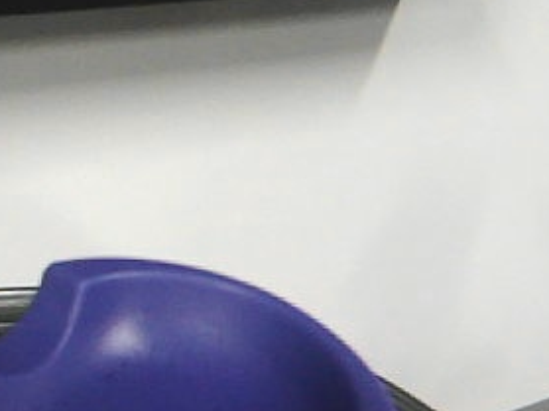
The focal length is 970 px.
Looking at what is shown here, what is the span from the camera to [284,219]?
486mm

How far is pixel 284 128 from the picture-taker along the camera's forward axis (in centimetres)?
46.6

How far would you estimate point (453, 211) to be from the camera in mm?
554

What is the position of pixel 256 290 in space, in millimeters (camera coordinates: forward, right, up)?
(137, -2, -12)

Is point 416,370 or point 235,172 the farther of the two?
point 416,370

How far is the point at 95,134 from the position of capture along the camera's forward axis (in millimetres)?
409

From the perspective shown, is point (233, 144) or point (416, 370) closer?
point (233, 144)

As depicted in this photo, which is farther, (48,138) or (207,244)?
(207,244)

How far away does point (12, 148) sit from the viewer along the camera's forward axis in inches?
15.30

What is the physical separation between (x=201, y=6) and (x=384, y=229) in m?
0.17

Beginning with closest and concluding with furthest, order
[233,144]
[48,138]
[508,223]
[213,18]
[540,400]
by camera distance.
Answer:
1. [48,138]
2. [213,18]
3. [233,144]
4. [508,223]
5. [540,400]

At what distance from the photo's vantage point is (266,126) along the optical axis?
46.0 cm

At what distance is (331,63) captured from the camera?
469mm

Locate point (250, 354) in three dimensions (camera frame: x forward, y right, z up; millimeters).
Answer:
(132, -3, -20)

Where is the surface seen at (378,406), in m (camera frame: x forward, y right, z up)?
(0.120, 0.013, -0.024)

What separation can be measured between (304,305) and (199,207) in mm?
95

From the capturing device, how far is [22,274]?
1.351 ft

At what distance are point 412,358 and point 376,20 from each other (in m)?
0.21

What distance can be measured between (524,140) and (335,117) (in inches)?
5.42

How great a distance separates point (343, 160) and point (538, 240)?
0.17 m

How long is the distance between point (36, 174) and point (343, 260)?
0.19 meters

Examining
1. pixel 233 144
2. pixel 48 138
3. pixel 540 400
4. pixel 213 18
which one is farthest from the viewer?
pixel 540 400

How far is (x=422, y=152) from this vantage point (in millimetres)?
524
